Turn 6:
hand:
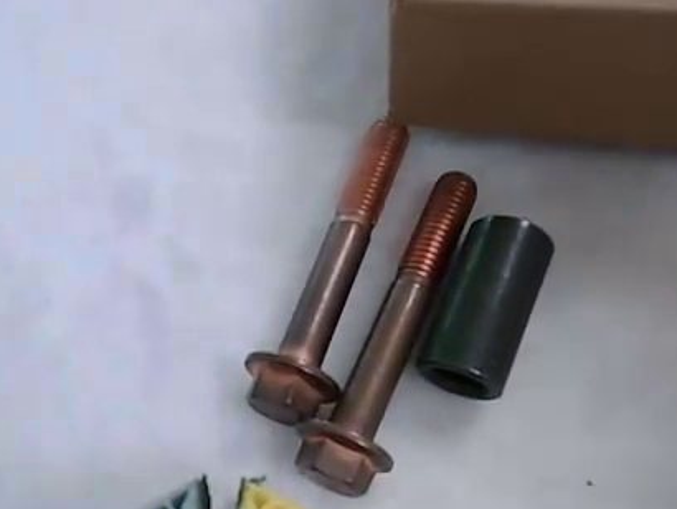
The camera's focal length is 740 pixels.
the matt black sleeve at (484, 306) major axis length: 3.8 cm.
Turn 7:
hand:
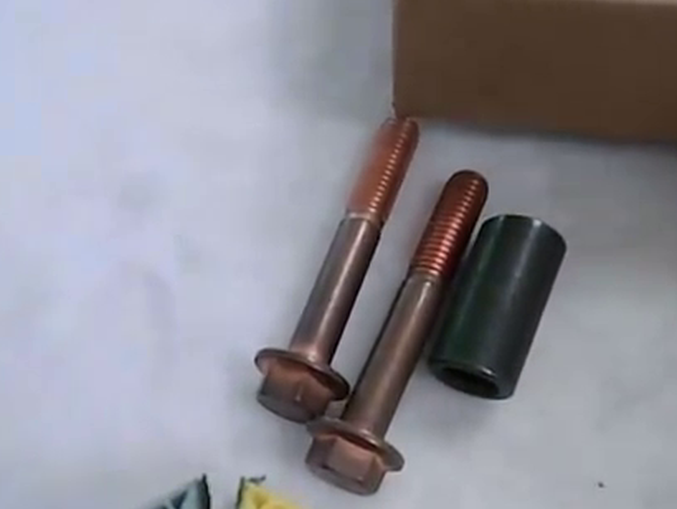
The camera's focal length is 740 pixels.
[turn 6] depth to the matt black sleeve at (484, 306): 14.5 cm.
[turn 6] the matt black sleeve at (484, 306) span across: 1.8 cm.
